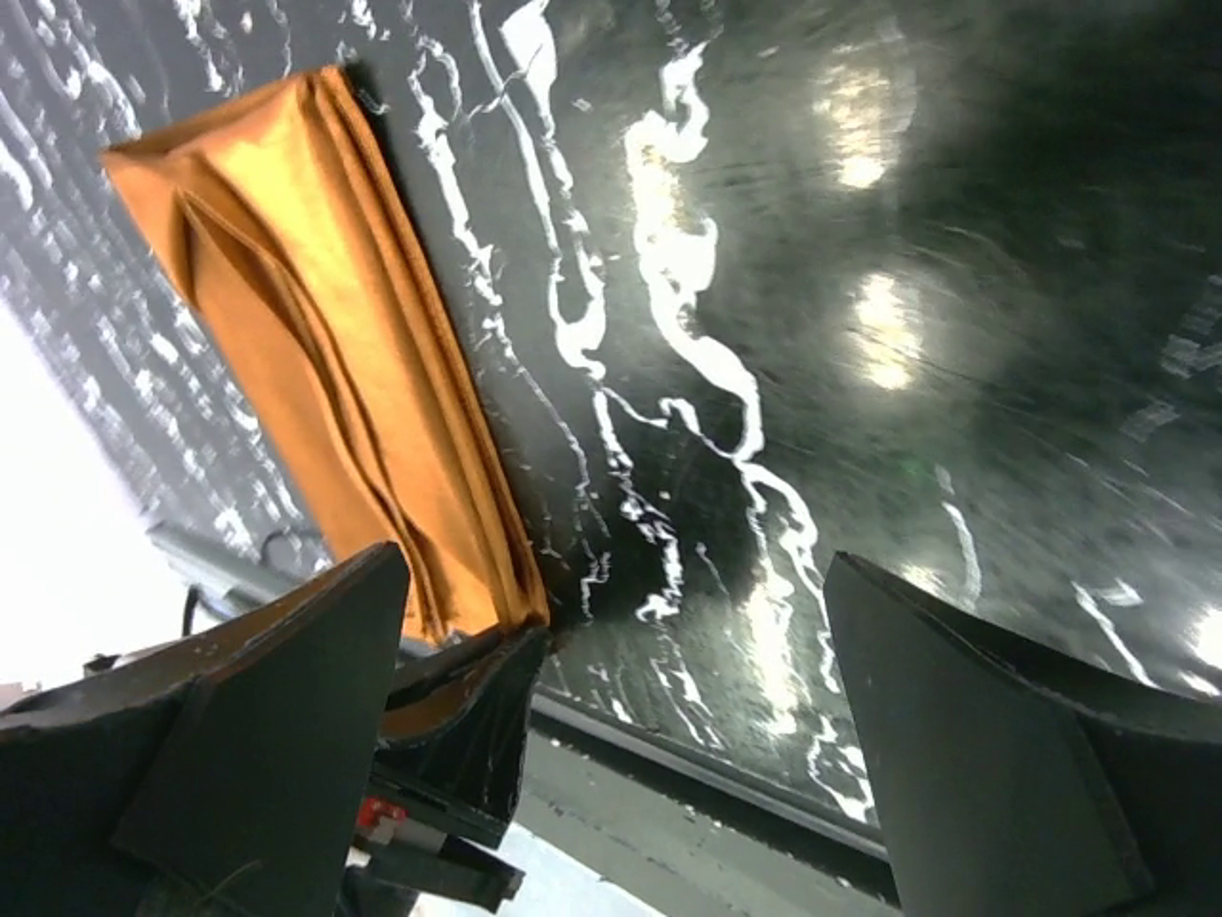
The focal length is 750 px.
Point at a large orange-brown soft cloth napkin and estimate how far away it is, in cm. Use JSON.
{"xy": [264, 201], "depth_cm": 25.6}
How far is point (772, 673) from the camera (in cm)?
24.5
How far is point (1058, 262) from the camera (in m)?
0.131
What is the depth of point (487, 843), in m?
0.262
